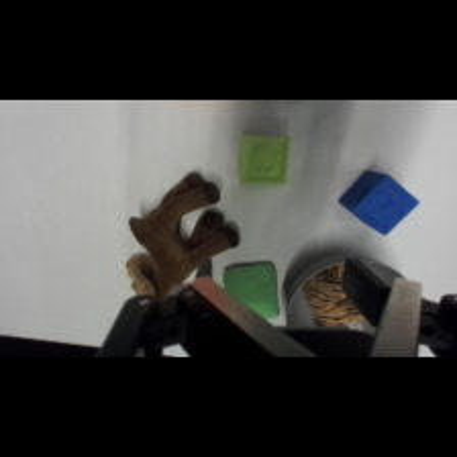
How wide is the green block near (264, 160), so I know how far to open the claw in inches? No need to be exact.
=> Close to 2 in.
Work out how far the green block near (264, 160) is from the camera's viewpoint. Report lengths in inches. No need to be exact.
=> 12 in, roughly.
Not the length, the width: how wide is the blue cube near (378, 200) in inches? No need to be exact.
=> 3 in wide.
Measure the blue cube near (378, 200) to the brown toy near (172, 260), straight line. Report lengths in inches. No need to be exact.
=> About 11 in, straight-line.
